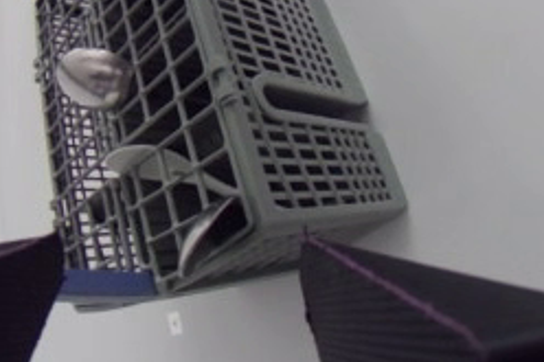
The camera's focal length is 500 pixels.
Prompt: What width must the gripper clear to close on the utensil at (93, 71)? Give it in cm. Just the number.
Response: 3.4

